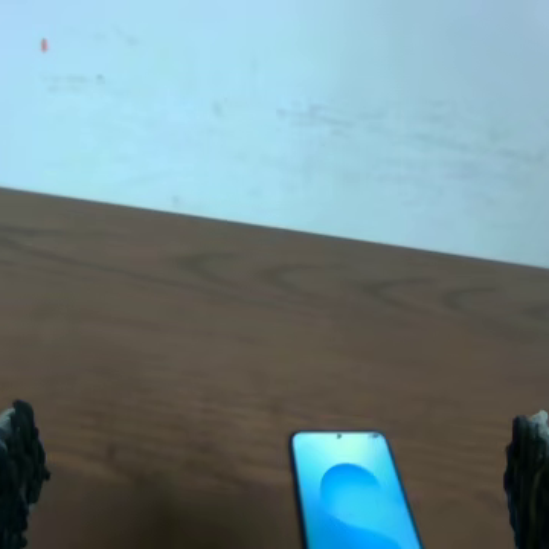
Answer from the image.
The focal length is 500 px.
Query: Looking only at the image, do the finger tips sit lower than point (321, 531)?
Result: No.
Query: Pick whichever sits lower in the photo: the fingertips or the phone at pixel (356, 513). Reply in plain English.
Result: The phone at pixel (356, 513) is lower in the photo.
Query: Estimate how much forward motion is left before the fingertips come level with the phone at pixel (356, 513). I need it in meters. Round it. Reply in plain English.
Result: I'd say 0.15 m.
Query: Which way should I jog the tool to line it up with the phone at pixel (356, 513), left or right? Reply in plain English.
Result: Pretty sure it's right.
